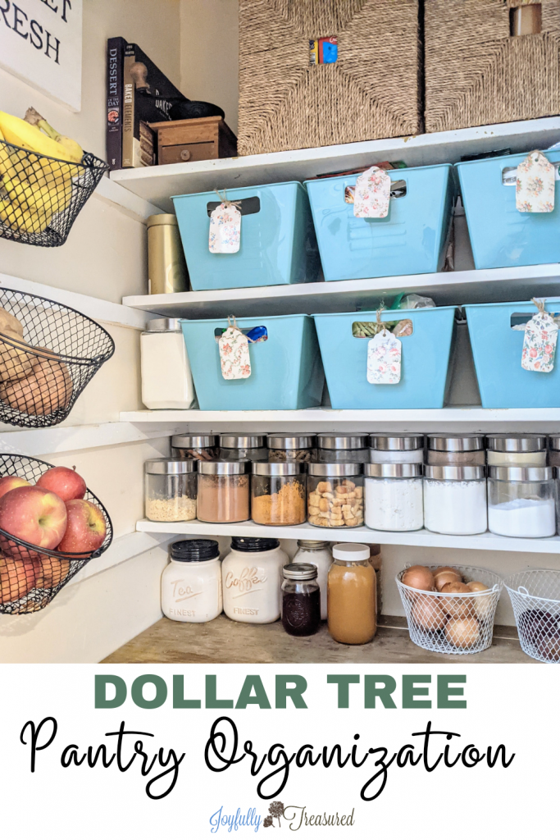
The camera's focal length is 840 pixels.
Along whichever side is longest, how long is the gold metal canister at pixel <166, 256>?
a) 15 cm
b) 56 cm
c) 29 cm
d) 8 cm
a
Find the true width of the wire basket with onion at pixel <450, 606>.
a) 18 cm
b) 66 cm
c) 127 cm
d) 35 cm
a
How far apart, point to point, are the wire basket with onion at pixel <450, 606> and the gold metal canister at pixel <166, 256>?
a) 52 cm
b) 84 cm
b
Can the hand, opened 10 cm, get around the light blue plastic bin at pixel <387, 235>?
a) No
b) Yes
a
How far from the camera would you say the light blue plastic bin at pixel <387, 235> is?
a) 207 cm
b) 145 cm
b
